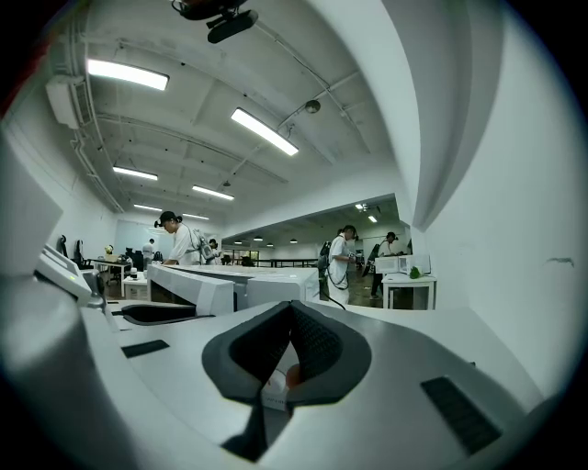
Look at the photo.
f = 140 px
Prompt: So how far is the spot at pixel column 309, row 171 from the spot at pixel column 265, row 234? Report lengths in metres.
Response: Approx. 3.57 m.

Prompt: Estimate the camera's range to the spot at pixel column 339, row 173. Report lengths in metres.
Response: Approx. 2.90 m.

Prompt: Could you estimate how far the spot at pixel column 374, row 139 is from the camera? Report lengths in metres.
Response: Approx. 2.04 m.

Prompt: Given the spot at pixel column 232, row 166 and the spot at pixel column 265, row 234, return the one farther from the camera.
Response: The spot at pixel column 265, row 234.

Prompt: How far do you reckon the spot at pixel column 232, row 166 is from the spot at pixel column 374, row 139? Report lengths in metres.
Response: Approx. 3.55 m.

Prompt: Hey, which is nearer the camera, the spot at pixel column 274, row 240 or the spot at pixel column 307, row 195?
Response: The spot at pixel column 307, row 195.

